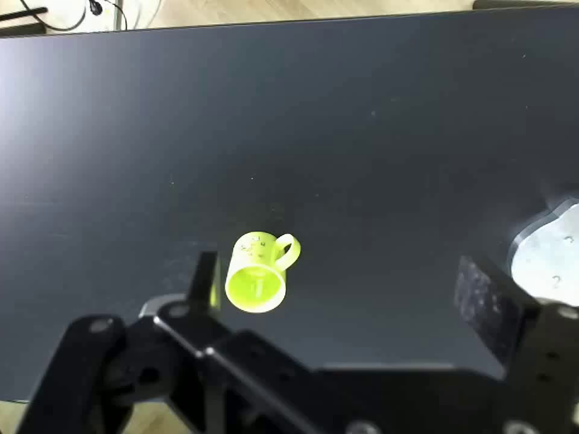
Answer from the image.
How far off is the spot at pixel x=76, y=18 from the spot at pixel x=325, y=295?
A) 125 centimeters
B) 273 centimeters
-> A
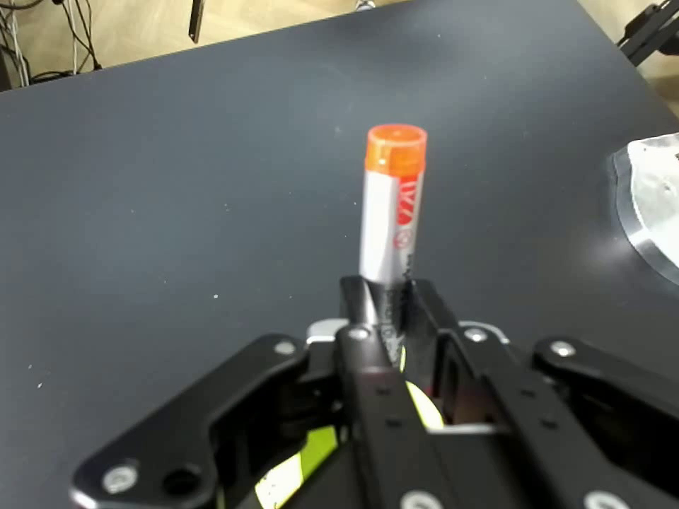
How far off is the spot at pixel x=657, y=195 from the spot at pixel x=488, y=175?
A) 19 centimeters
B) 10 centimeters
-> A
